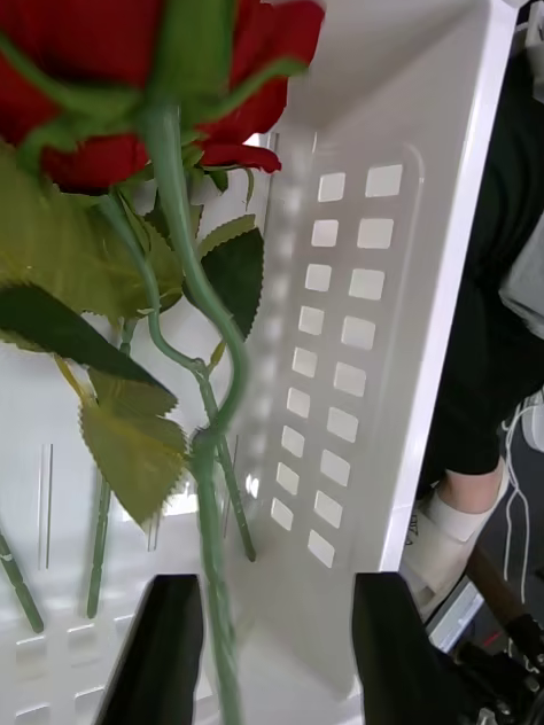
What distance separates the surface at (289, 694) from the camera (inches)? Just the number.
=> 9.2
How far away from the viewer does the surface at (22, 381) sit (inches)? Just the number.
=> 8.4
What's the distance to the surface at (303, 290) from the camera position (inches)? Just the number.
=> 10.4
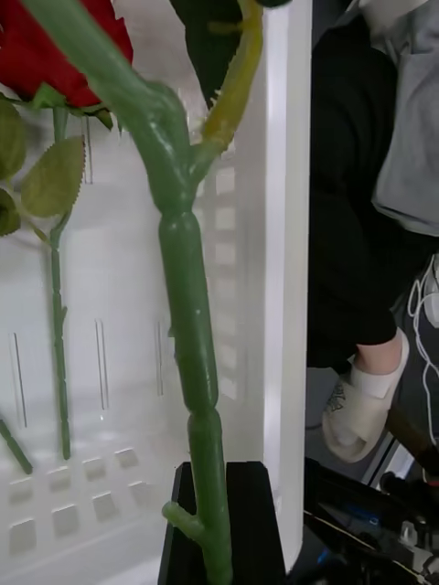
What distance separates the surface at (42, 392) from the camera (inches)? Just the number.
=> 10.3
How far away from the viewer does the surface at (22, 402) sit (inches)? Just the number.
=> 10.1
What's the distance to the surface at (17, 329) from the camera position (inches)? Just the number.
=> 9.8
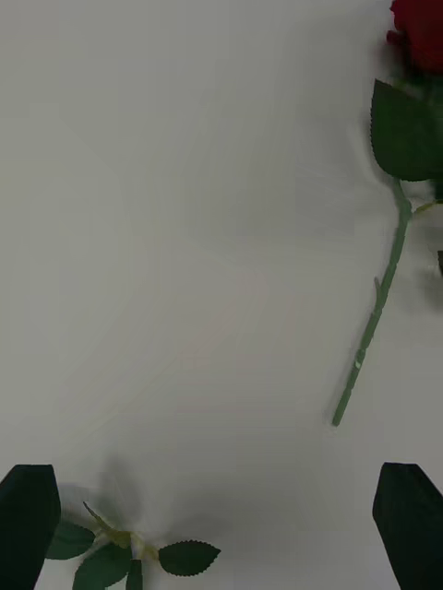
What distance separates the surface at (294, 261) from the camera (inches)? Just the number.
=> 10.1
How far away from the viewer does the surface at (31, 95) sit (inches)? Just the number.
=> 8.7
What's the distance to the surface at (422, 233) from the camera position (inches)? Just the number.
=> 10.5
